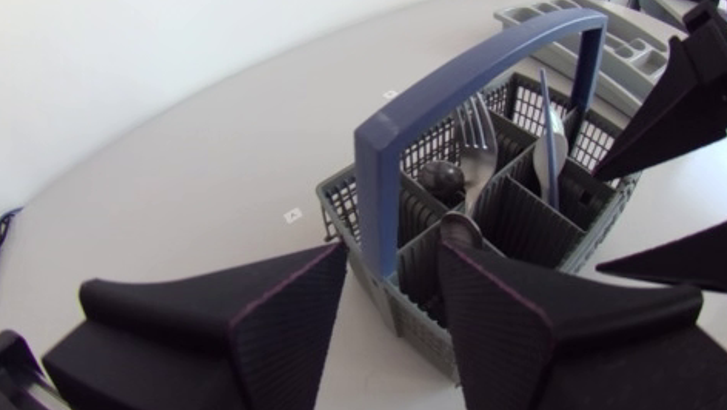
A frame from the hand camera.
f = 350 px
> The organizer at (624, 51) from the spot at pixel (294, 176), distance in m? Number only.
0.578
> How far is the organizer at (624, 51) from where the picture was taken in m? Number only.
0.437
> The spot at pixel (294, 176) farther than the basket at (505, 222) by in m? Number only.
0.166
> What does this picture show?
Dark gripper fingers are close to a divided basket of cutlery on a pale table.
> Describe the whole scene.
A grey cutlery basket with a blue handle stands on a pale table, holding a fork and some other utensils. Black gripper fingers reach in from the bottom and right of the view. A light grey tray with compartments sits behind the basket, and a white wall is on the left.
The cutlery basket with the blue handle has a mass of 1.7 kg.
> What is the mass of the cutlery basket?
1.7 kg
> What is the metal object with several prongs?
A fork
